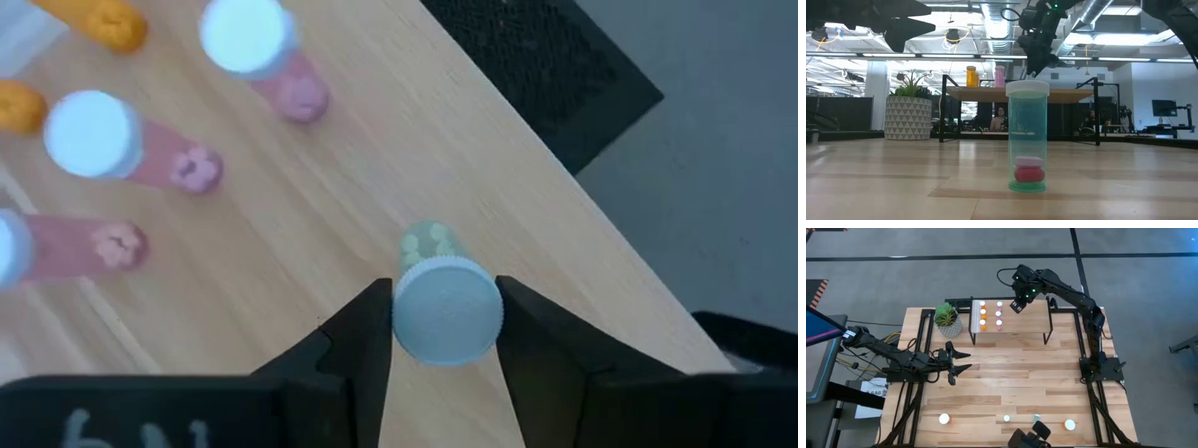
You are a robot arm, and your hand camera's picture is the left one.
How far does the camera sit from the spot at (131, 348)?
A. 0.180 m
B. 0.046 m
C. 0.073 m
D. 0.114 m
A. 0.180 m
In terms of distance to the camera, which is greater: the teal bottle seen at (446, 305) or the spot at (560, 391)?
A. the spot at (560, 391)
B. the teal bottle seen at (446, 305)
B. the teal bottle seen at (446, 305)
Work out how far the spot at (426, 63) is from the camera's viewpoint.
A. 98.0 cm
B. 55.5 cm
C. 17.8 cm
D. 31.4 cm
C. 17.8 cm
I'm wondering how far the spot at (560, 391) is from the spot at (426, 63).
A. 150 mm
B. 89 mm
A. 150 mm
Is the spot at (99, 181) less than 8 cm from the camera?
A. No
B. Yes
A. No
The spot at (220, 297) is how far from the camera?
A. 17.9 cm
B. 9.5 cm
A. 17.9 cm
